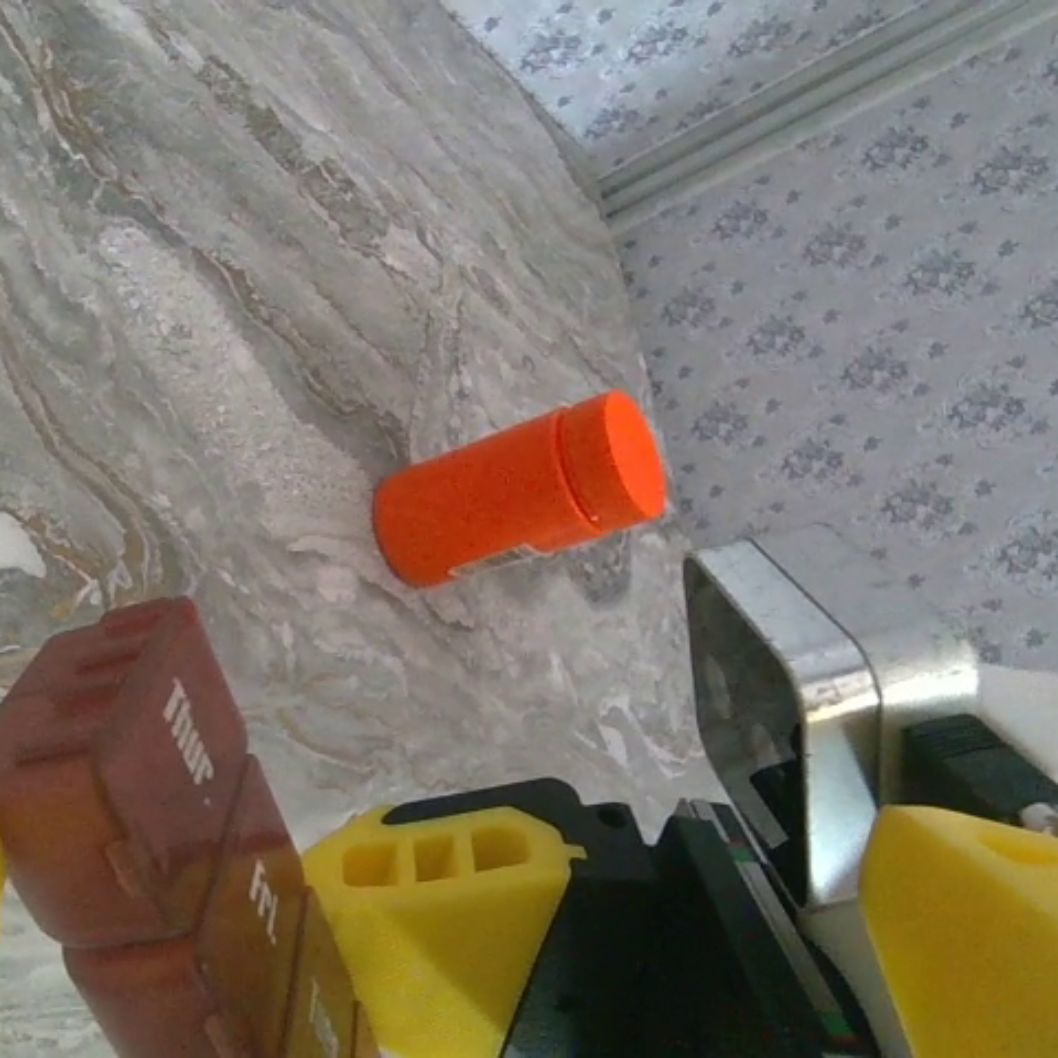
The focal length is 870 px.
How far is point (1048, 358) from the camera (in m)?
0.633
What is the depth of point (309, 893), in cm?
14.3
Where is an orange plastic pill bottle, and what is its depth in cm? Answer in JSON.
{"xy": [571, 474], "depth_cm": 31.3}
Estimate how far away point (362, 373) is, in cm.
39.0
